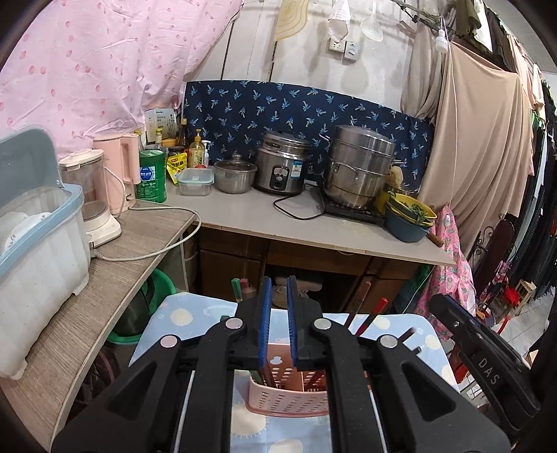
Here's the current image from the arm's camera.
What's the camera depth reading for the spot at pixel (338, 177)? Use centimetres. Digits only. Answer: 82.2
How far from the camera would you say the spot at pixel (300, 343) is? Use centimetres. Digits only. Answer: 6.9
Please tell me the depth of the spot at pixel (394, 316) as seen from the camera. Use centimetres. Digits only. Answer: 45.9
